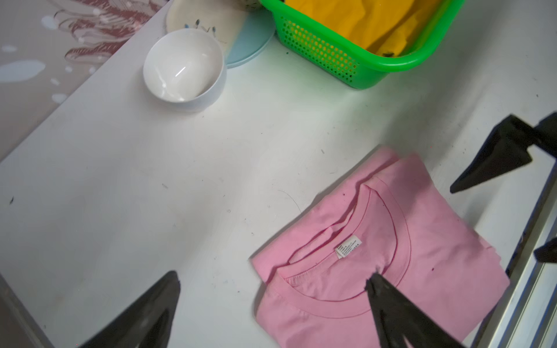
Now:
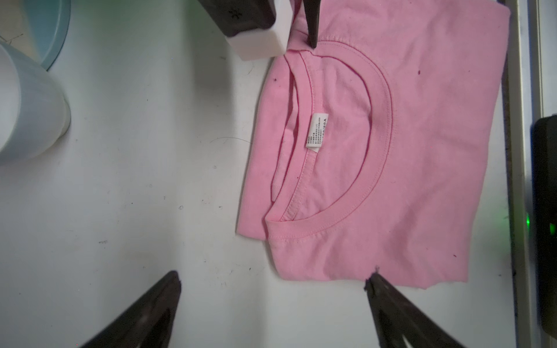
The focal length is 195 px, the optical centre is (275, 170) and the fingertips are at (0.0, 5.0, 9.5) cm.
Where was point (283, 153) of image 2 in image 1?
[318, 239]
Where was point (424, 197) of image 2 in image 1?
out of view
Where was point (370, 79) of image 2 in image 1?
[401, 247]
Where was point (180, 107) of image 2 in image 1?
[276, 154]
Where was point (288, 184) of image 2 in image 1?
[307, 261]
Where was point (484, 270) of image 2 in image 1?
out of view
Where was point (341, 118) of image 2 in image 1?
[368, 252]
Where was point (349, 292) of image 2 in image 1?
out of view
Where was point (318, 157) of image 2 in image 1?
[337, 262]
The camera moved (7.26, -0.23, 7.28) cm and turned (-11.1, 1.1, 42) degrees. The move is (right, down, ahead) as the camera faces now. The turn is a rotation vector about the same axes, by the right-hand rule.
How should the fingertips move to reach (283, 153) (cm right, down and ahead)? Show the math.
In image 1: (318, 239)
Lens distortion: small, but non-square pixels can throw off triangulation
Depth by eye ≈ 20.6 cm
Right of the camera = (x − centre x) × depth / focal length = (283 − 275) × 20.6 / 195 = 0.8 cm
Down from the camera = (y − centre y) × depth / focal length = (153 − 170) × 20.6 / 195 = -1.8 cm
Offset = (right, down, depth) − fingertips = (0.8, -1.8, 20.6) − (0.0, 5.0, 9.5) = (0.8, -6.8, 11.1) cm
Would the fingertips close on that exact spot? no
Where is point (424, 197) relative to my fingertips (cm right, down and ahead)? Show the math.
In image 1: out of view, so can't triangulate
Depth by eye ≈ 19.8 cm
Right of the camera = (x − centre x) × depth / focal length = (424 − 275) × 19.8 / 195 = 15.1 cm
Down from the camera = (y − centre y) × depth / focal length = (197 − 170) × 19.8 / 195 = 2.7 cm
Offset = (right, down, depth) − fingertips = (15.1, 2.7, 19.8) − (0.0, 5.0, 9.5) = (15.1, -2.3, 10.3) cm
Would the fingertips close on that exact spot? no
